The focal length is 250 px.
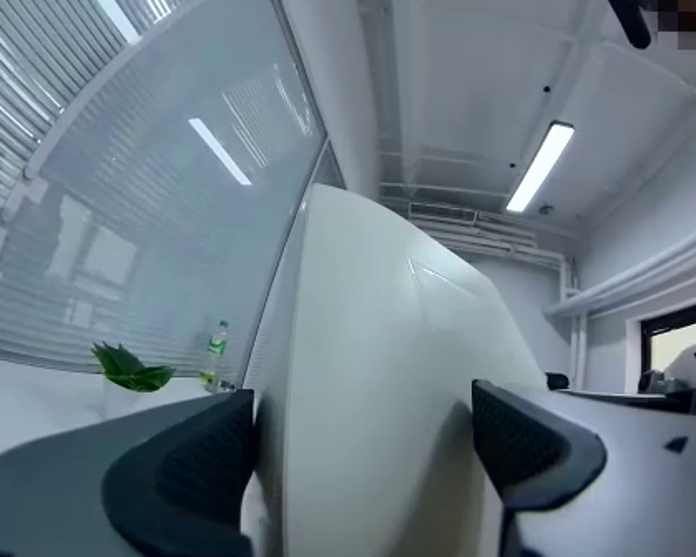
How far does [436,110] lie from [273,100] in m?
1.891

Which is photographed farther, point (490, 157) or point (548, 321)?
point (548, 321)

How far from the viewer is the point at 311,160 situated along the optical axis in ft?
4.759

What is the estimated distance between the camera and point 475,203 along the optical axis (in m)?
3.125

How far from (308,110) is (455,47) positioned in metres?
1.454

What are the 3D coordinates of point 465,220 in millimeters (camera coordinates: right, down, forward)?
(1490, -727, 2925)

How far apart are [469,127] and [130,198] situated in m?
2.801

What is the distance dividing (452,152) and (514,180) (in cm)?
88.5

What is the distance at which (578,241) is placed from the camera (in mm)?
2788

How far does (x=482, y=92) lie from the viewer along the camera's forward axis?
1765mm

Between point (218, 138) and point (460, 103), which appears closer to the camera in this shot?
point (218, 138)

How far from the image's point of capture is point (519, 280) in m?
3.182

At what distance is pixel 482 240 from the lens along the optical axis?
301.7cm

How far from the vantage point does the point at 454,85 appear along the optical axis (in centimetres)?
180.7

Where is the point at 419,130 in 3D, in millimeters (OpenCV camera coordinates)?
(768, -1607, 2399)

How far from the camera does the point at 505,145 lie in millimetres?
2203

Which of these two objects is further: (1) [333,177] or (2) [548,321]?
(2) [548,321]

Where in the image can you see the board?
(377, 381)
